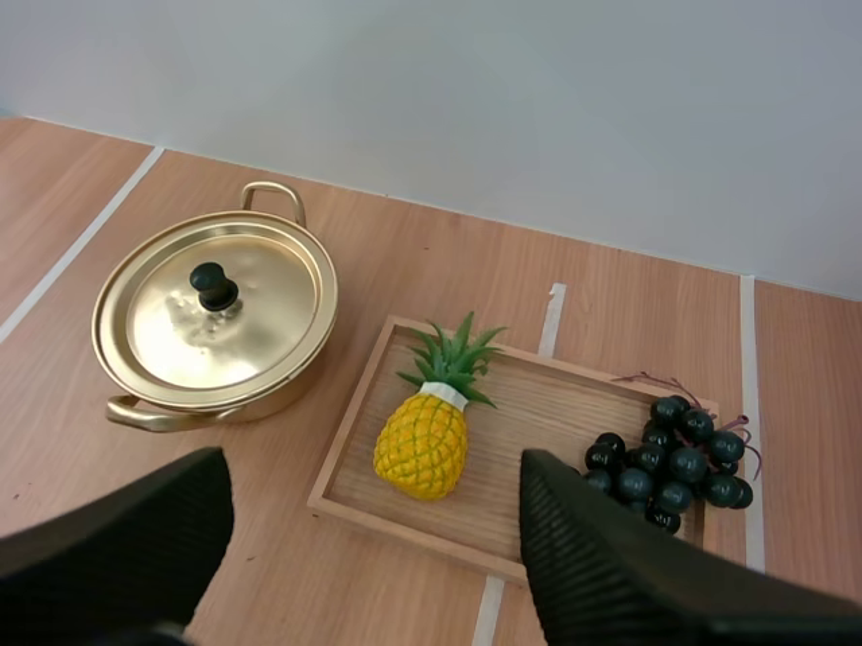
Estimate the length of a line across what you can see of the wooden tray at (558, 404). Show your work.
Actual size ~ 15.7 cm
Opposite edges: (450, 557), (525, 352)
Size in the image = sqrt((525 - 450)**2 + (557 - 352)**2) = 218 px
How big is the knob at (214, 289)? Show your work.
Actual size ~ 3.3 cm
Opposite edges: (196, 267), (228, 305)
Size in the image = sqrt((228 - 196)**2 + (305 - 267)**2) = 50 px
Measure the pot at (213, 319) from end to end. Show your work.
Actual size ~ 16.5 cm
Opposite edges: (108, 375), (331, 263)
Size in the image = sqrt((331 - 108)**2 + (375 - 263)**2) = 250 px
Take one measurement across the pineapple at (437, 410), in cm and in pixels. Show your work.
Actual size ~ 12.2 cm
Opposite edges: (407, 491), (472, 317)
Size in the image = sqrt((472 - 407)**2 + (491 - 317)**2) = 186 px
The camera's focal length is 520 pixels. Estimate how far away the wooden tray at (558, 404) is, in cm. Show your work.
Distance from the camera = focal length * actual size / size in the image = 520 * 15.7 / 218 = 37.4 cm
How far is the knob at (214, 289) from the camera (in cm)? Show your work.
Distance from the camera = focal length * actual size / size in the image = 520 * 3.3 / 50 = 34.3 cm
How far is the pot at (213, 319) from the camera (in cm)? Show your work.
Distance from the camera = focal length * actual size / size in the image = 520 * 16.5 / 250 = 34.3 cm
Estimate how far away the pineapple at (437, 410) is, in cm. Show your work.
Distance from the camera = focal length * actual size / size in the image = 520 * 12.2 / 186 = 34.1 cm
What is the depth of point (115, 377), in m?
0.334
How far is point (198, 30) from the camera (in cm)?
43.0
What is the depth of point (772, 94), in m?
0.342
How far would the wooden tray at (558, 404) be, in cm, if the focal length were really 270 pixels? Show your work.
Distance from the camera = focal length * actual size / size in the image = 270 * 15.7 / 218 = 19.4 cm
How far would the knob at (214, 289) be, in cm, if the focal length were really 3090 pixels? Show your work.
Distance from the camera = focal length * actual size / size in the image = 3090 * 3.3 / 50 = 203.9 cm
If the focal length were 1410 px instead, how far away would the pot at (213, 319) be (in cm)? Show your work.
Distance from the camera = focal length * actual size / size in the image = 1410 * 16.5 / 250 = 93.1 cm
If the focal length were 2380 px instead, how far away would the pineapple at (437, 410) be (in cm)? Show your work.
Distance from the camera = focal length * actual size / size in the image = 2380 * 12.2 / 186 = 156.1 cm
